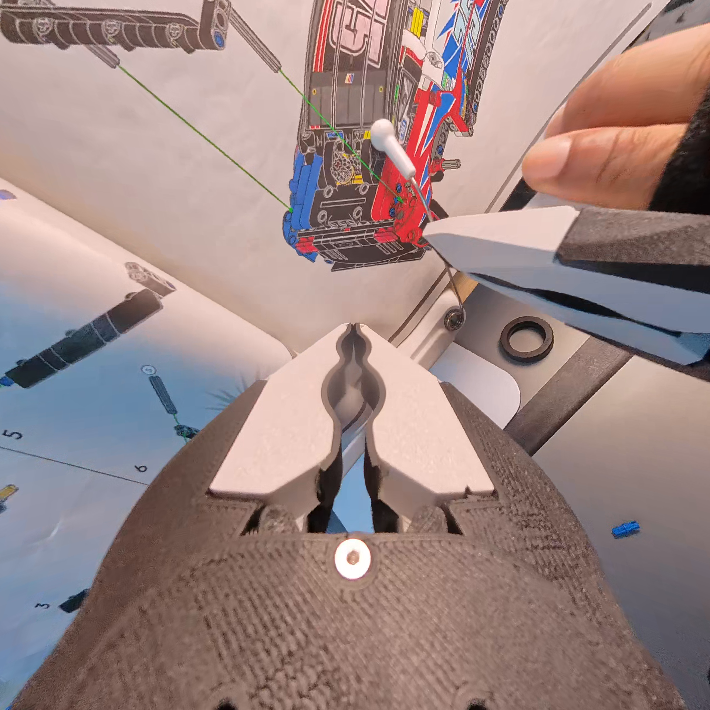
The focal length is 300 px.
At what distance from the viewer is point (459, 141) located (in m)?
0.14

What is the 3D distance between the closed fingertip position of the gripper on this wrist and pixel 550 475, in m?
0.21

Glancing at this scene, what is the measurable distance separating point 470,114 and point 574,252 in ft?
0.36

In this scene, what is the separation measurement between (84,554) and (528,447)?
0.985ft

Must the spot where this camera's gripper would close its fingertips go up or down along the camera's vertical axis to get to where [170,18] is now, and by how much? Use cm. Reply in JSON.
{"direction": "up", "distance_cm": 9.1}

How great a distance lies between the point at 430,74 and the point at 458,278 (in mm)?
89

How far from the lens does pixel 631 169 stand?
0.07 meters

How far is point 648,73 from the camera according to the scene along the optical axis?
0.248 feet

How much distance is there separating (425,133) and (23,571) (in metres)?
0.27

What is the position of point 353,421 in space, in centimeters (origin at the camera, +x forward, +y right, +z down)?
(14.7, -0.1, 3.2)

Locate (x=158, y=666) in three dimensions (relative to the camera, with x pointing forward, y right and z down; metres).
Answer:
(0.039, -0.026, 0.041)

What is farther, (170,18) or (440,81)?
(440,81)

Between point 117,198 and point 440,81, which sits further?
point 440,81

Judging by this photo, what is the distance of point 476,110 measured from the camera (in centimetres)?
14.0

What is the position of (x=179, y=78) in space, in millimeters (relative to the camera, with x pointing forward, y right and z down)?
(98, -58, -91)

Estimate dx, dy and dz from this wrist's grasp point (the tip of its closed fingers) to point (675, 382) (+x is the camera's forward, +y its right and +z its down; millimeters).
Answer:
(68, 237, 35)

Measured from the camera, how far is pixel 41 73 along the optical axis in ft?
0.28

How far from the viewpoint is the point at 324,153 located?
121mm

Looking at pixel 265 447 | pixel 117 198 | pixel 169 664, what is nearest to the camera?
pixel 169 664

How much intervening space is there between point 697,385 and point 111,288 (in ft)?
1.14

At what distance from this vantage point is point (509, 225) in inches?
3.57

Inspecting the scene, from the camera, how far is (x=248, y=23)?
0.333ft

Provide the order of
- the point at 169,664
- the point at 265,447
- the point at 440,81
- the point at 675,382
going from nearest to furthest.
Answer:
the point at 169,664 → the point at 265,447 → the point at 440,81 → the point at 675,382

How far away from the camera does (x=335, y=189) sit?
4.99 inches

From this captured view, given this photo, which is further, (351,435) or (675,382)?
(675,382)

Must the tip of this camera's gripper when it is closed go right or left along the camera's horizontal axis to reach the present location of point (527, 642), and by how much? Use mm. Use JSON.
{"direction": "right", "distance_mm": 24}

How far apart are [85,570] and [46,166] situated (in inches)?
6.79
